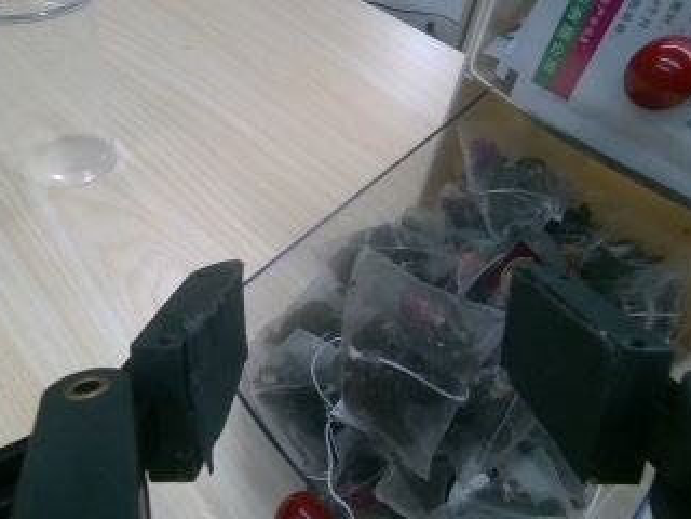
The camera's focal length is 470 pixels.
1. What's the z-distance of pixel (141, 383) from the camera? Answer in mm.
67 mm.
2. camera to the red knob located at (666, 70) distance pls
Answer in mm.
115 mm.
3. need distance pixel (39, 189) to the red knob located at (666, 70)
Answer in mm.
276 mm.
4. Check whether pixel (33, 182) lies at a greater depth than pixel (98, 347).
Yes.
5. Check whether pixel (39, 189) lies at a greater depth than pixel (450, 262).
Yes.
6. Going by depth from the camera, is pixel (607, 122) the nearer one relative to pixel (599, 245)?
Yes.
